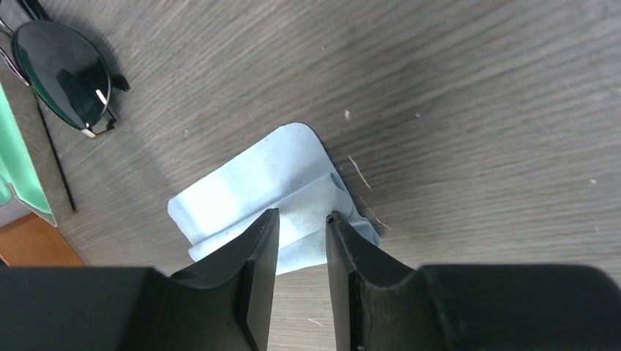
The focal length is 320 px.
[request] Could you work out how far sideways the hand needs to shift to line up with the white scratch at pixel (354, 164)?
A: 2 cm to the left
B: 2 cm to the right
[reply] B
